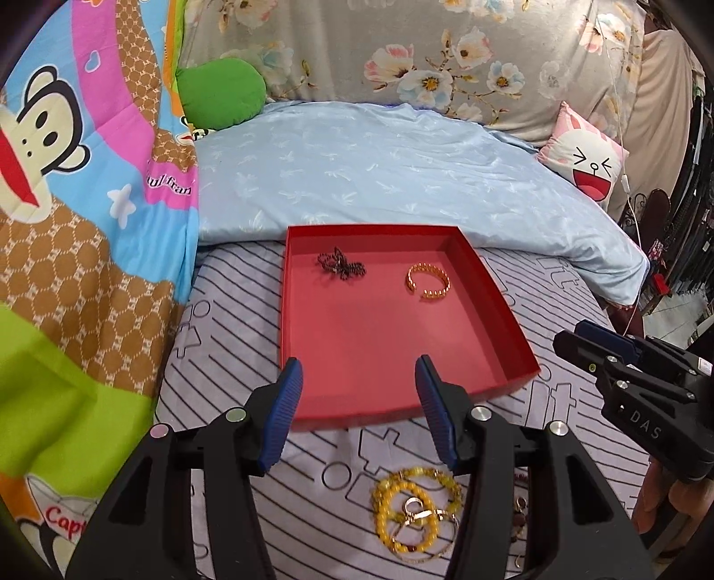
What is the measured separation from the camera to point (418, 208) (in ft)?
1.382

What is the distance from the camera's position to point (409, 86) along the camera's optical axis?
83.3 cm

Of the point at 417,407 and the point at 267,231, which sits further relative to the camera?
the point at 267,231

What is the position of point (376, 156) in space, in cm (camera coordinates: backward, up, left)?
(-55.4, 29.4, -4.3)

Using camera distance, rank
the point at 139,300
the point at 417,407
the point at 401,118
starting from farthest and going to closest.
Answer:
the point at 401,118
the point at 139,300
the point at 417,407

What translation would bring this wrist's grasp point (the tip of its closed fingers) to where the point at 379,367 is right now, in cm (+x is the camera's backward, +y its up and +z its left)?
(-13.8, -4.4, -2.2)

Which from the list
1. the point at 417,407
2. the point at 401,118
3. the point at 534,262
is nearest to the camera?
the point at 417,407

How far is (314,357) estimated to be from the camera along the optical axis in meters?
0.270

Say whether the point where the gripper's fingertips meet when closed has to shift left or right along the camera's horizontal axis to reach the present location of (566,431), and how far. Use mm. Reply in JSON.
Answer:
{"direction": "right", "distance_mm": 66}

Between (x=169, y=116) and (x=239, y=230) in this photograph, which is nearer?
(x=239, y=230)

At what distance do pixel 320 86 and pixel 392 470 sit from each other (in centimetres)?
111.6

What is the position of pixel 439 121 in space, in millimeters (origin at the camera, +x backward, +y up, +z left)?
(-866, 639, -313)

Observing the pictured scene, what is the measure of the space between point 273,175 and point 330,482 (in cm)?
46.7

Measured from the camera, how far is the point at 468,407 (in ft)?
0.266

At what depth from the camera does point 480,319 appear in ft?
1.048

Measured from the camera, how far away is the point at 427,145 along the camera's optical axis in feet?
2.217

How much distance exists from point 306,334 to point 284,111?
819 mm

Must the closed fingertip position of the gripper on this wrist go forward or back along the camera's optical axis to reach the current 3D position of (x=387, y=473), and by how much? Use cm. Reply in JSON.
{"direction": "forward", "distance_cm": 6.7}

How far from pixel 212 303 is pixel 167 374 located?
10.4cm

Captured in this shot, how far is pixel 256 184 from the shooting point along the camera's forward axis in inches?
16.48

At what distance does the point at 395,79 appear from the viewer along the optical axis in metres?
0.808

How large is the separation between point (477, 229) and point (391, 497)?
1.254 feet

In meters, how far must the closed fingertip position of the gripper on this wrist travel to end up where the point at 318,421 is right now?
0.094

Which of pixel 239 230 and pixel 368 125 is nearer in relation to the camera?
pixel 239 230

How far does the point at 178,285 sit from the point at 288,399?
306 mm

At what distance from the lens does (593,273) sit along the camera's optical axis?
0.460 meters

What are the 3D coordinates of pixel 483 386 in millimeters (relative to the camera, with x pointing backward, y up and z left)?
(-258, -103, -134)
